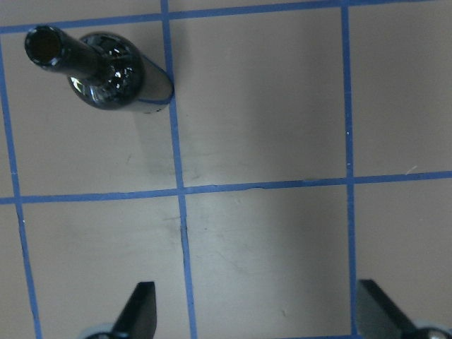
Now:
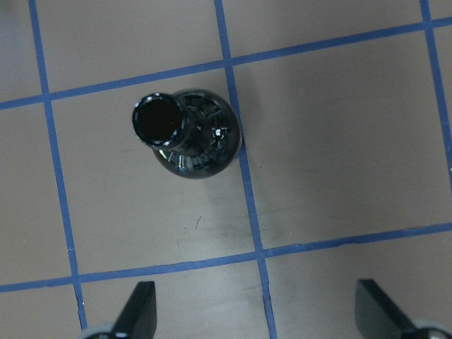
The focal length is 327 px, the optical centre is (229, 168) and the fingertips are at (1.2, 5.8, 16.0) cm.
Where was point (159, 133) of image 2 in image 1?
[44, 56]
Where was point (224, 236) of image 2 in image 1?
[151, 173]
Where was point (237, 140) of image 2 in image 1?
[142, 81]
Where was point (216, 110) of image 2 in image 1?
[124, 54]
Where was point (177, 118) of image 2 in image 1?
[58, 45]
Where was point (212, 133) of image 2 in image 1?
[112, 69]
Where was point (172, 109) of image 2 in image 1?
[55, 39]
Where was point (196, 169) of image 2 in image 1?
[108, 101]
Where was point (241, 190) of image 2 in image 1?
[168, 134]
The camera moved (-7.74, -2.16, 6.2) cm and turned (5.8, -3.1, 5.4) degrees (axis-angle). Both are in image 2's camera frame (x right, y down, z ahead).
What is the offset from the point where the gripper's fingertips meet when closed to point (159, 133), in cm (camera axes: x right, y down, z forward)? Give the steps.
Match in image 1: (44, 56)
Lens distortion: small
With the camera's turn undone = (44, 56) rotated by (-5.8, 3.1, -5.4) degrees = (63, 110)
Parallax in x = 63 - 159 = -96 px
Pixels from centre = 63 - 229 = -166 px
Depth = (focal length * move right - pixels from centre * move ahead) / parallax = (327 * (-7.74) - (-166) * 6.2) / (-96) = (-2530.98 - (-1029.2)) / (-96) = -1501.78 / (-96) = 15.6 cm
Right of the camera = (x - centre x) * depth / focal length = (159 - 229) * 15.6 / 327 = -3.3 cm
Down from the camera = (y - centre y) * depth / focal length = (133 - 168) * 15.6 / 327 = -1.7 cm
Offset = (right, down, depth) - fingertips = (-3.3, -1.7, 15.6) - (1.2, 5.8, 16.0) = (-4.5, -7.5, -0.4) cm
If I closed now, would that point be between the fingertips? no
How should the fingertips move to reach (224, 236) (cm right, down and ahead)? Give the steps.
Match in image 1: (151, 173)
Lens distortion: small
With the camera's turn undone = (151, 173) rotated by (-5.8, 3.1, -5.4) degrees = (171, 212)
Parallax in x = 171 - 224 = -53 px
Pixels from centre = 171 - 229 = -58 px
Depth = (focal length * move right - pixels from centre * move ahead) / parallax = (327 * (-7.74) - (-58) * 6.2) / (-53) = (-2530.98 - (-359.6)) / (-53) = -2171.38 / (-53) = 41.0 cm
Right of the camera = (x - centre x) * depth / focal length = (224 - 229) * 41.0 / 327 = -0.6 cm
Down from the camera = (y - centre y) * depth / focal length = (236 - 168) * 41.0 / 327 = 8.5 cm
Offset = (right, down, depth) - fingertips = (-0.6, 8.5, 41.0) - (1.2, 5.8, 16.0) = (-1.8, 2.7, 25.0) cm
If I closed now, would that point be between the fingertips? no
